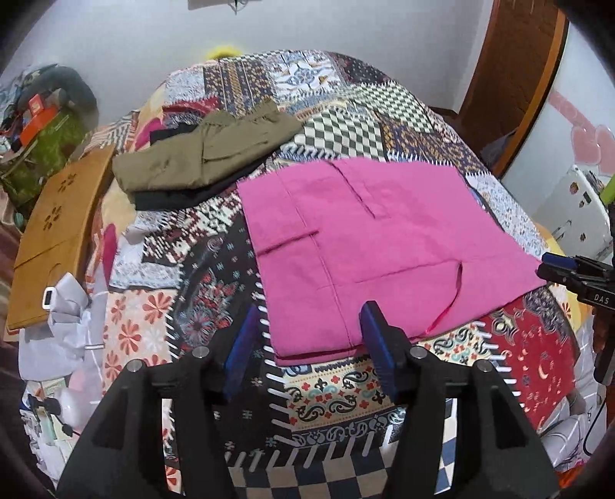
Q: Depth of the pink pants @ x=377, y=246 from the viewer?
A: That's 168 millimeters.
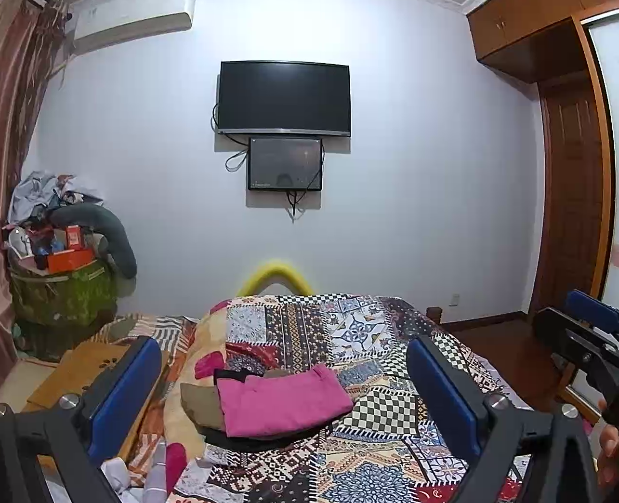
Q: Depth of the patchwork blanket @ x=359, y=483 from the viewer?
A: That's 325 millimeters.
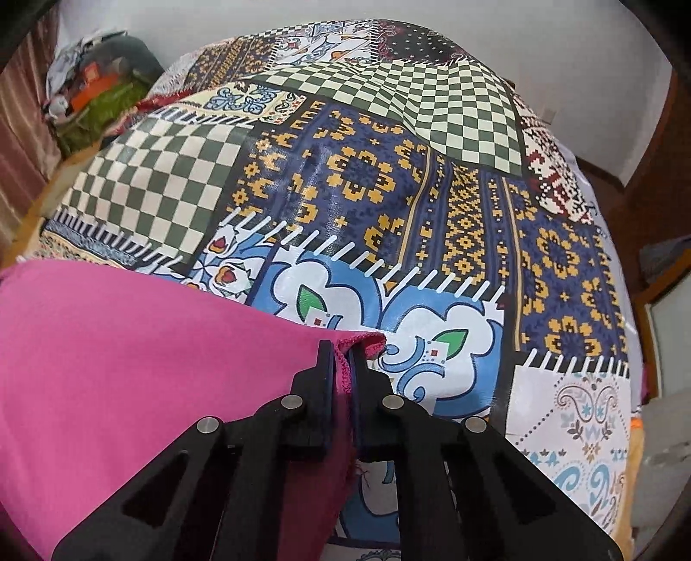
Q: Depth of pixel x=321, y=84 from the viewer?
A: That's 178 millimeters.
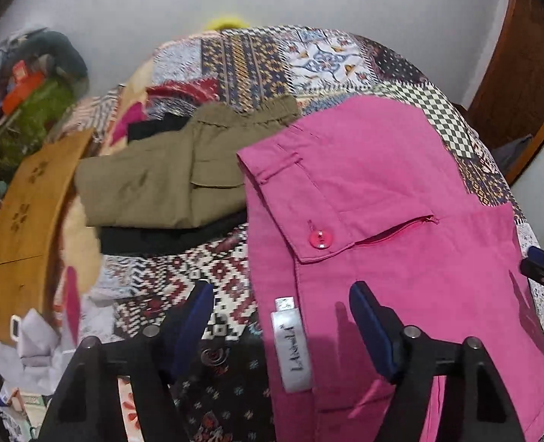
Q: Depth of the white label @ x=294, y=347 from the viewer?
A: That's 127 millimeters.
